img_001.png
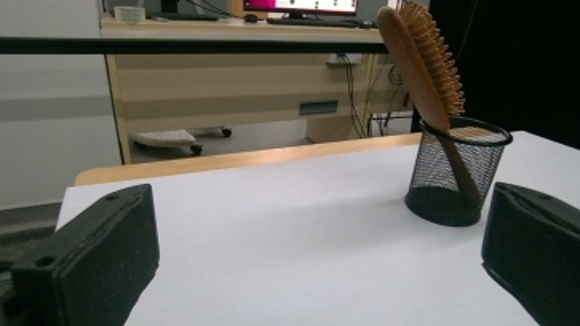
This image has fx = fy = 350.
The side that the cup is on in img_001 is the right.
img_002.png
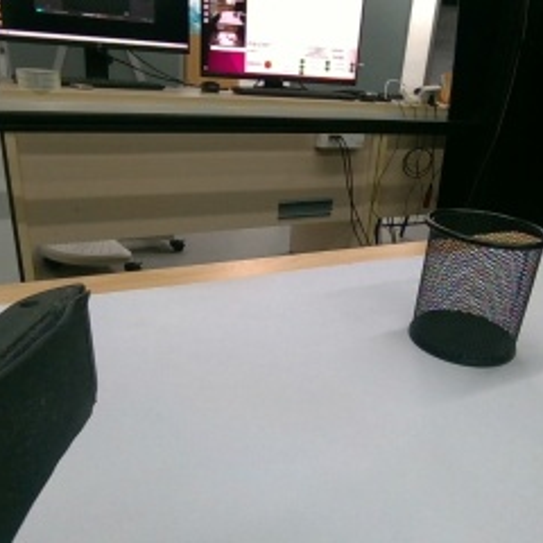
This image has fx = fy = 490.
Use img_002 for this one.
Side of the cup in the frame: right.
